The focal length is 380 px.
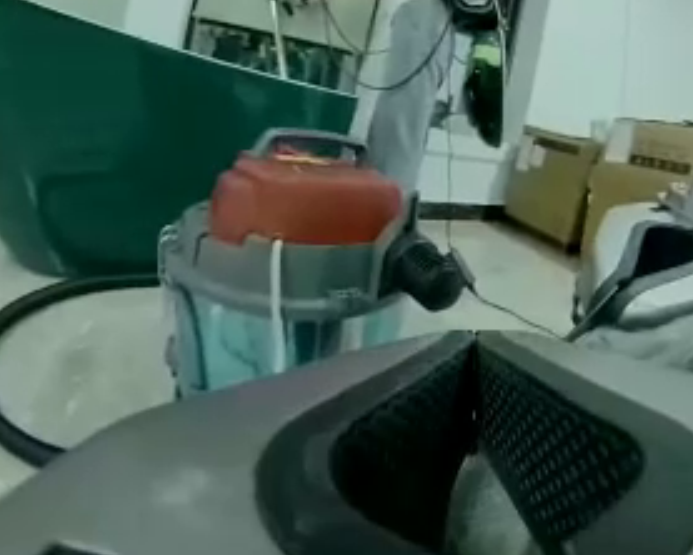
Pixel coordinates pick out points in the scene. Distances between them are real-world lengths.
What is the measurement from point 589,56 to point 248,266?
7.420ft

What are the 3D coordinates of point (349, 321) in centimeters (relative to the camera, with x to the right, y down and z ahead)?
(0.2, 4.4, 40.1)

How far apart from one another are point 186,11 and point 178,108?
0.76 metres

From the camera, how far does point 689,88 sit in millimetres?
1712

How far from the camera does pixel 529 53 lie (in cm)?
159.9

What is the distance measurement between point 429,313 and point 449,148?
98.5cm

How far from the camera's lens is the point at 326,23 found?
1430mm

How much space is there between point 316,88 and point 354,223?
2.134 ft

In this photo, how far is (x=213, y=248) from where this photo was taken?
0.39 metres

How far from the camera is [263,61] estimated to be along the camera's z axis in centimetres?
147.9

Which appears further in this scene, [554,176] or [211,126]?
[554,176]

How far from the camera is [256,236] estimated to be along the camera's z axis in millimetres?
373

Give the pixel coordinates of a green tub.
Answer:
[81,133]

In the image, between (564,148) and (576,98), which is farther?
(576,98)

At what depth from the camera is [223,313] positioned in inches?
15.78

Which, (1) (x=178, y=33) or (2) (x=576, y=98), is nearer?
(1) (x=178, y=33)

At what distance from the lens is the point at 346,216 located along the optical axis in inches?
14.81

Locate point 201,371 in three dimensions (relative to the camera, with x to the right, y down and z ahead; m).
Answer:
(-0.163, 0.108, 0.455)
